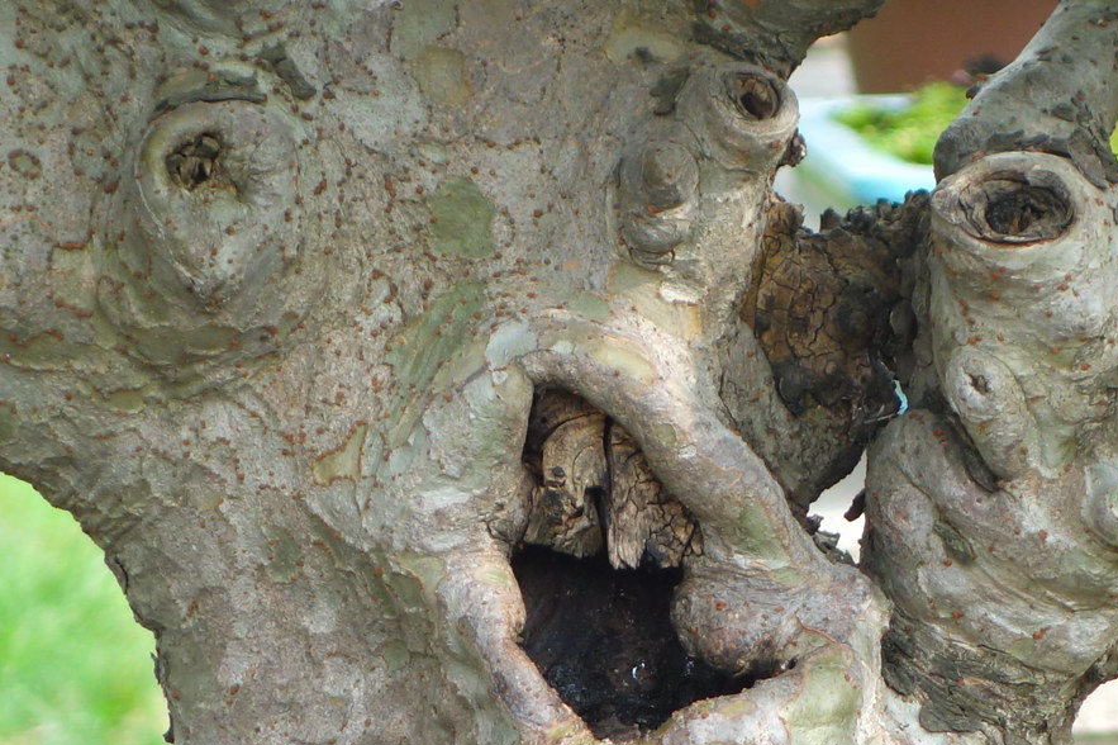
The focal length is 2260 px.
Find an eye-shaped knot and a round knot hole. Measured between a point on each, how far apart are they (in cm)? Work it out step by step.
Eye-shaped knot: at (217, 197), depth ≈ 32.7 cm
Round knot hole: at (1024, 209), depth ≈ 33.5 cm
Gap across the image ≈ 11.8 cm
Depth gap = 33.5 - 32.7 = 0.8 cm
Total distance = sqrt(gap across the image^2 + depth gap^2) = sqrt(11.8^2 + 0.8^2) = 11.8 cm
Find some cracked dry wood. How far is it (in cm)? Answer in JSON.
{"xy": [599, 490], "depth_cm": 35.2}
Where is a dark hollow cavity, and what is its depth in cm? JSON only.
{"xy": [612, 641], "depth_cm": 36.7}
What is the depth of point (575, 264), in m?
0.349
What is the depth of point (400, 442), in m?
0.344
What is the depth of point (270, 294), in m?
0.338
